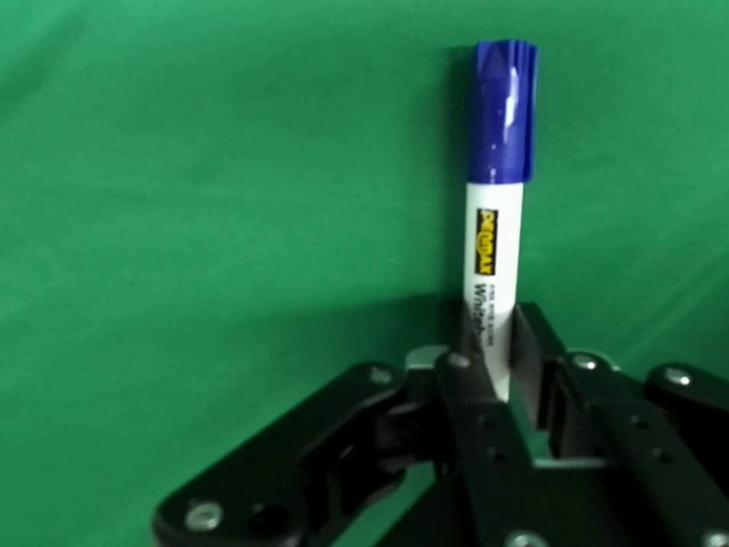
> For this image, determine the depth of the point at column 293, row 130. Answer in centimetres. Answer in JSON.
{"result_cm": 15.7}
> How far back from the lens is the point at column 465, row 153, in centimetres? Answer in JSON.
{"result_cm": 16.1}
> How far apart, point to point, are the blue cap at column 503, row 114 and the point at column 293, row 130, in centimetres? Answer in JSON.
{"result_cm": 5.8}
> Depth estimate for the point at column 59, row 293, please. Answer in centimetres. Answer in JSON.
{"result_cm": 16.6}
